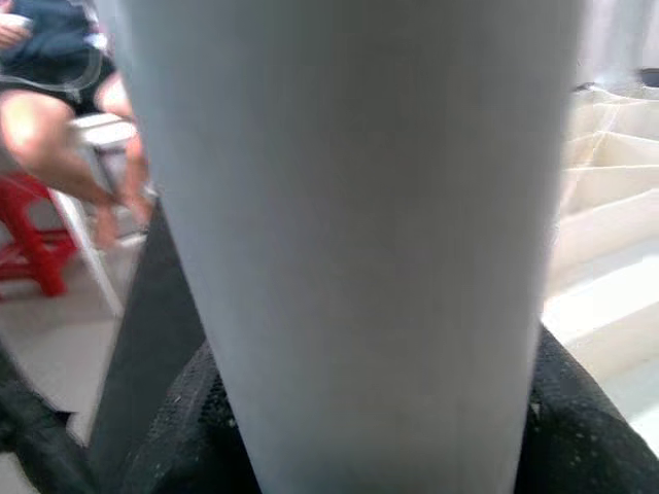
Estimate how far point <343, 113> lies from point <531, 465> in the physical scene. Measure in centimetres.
5.7 centimetres
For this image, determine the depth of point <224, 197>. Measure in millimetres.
47 millimetres
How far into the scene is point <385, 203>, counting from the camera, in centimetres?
4.4 centimetres
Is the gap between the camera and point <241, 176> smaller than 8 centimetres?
Yes
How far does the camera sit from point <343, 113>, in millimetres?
41 millimetres
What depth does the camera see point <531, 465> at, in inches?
2.4 inches
